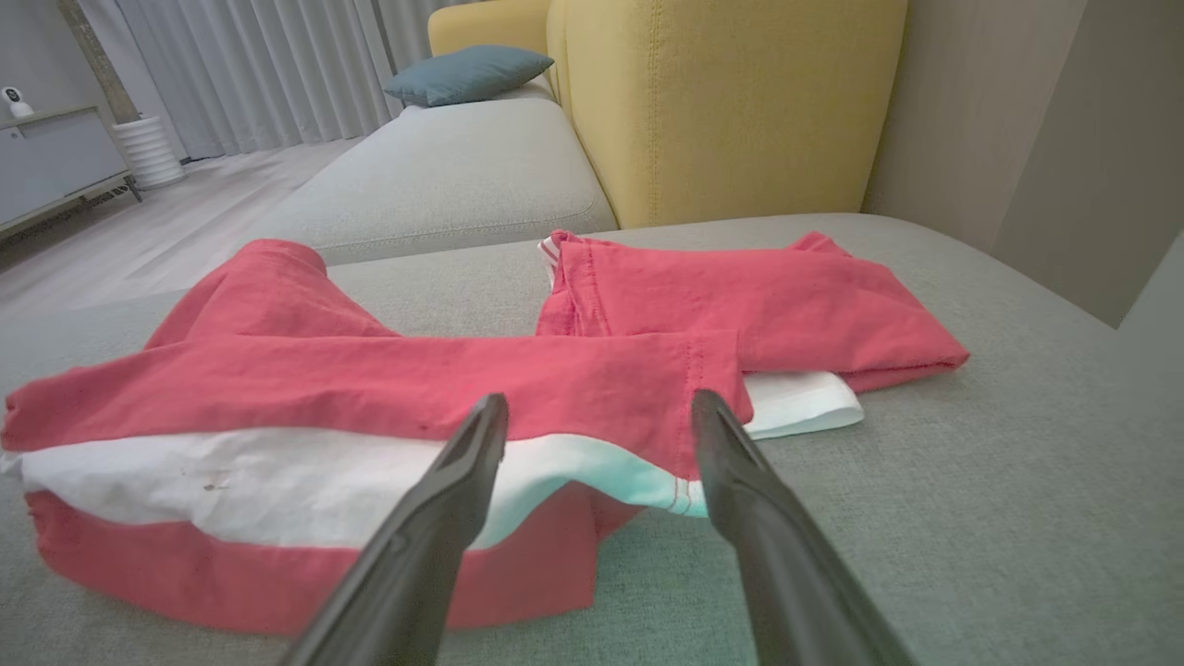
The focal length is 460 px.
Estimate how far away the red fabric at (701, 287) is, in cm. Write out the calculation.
Real span ≈ 20.7 cm
Opposite edges: (559, 263), (945, 330)
Apparent span = √((945 - 559)² + (330 - 263)²) = 392 px
Distance = focal length · real span / apparent span = 460 · 20.7 / 392 = 24.3 cm
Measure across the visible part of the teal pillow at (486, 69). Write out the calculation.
Real span ≈ 55.8 cm
Opposite edges: (393, 96), (543, 54)
Apparent span = √((543 - 393)² + (96 - 54)²) = 156 px
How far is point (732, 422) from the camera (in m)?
0.092
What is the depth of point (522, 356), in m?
0.172
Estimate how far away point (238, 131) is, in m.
3.258
